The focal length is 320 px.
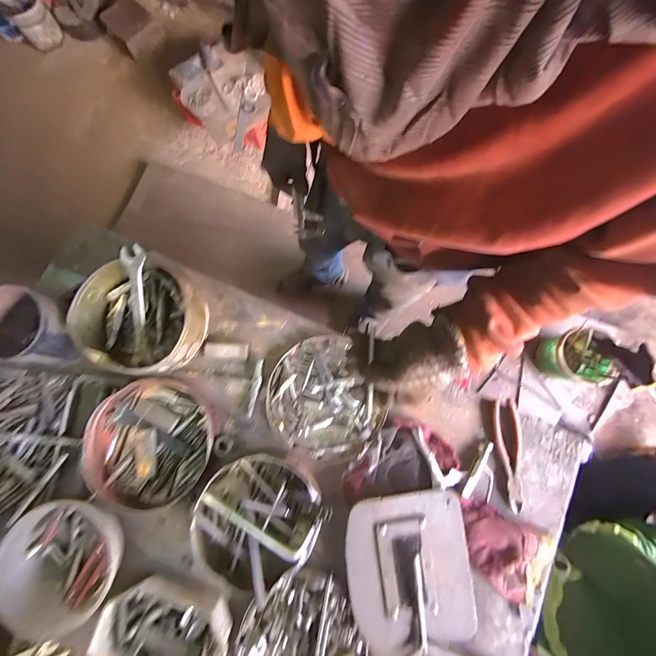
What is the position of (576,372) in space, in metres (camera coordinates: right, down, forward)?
(0.846, 0.150, 1.077)

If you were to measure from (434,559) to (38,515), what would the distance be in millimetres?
596

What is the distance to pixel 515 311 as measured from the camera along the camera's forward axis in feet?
1.083

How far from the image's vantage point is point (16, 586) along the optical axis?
0.458 meters

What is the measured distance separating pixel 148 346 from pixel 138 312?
61 mm

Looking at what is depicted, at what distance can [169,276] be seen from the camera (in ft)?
1.864

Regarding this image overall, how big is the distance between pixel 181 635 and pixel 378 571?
0.293m

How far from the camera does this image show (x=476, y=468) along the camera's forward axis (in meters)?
0.514

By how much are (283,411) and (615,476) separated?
0.888m

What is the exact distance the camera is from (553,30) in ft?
0.398

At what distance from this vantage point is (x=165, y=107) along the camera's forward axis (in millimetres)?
1503

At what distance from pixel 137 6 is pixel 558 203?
2.070 metres

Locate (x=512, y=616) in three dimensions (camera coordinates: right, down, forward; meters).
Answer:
(0.273, 0.428, 0.470)

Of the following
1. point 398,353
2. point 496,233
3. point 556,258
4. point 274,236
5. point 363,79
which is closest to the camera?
point 363,79

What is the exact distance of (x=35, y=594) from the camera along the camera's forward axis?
46.2 centimetres

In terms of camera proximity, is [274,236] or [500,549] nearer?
[500,549]

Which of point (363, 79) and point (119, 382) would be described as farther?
point (119, 382)

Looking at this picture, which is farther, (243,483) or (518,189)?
(243,483)

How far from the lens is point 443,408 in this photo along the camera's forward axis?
1.802 ft

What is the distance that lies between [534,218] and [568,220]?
0.078 feet

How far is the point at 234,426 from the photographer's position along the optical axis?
0.544 meters

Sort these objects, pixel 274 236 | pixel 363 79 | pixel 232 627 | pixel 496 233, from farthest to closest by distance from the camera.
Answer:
pixel 274 236, pixel 232 627, pixel 496 233, pixel 363 79

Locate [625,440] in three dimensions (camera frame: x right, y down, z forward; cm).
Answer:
(102.1, 38.7, 108.8)
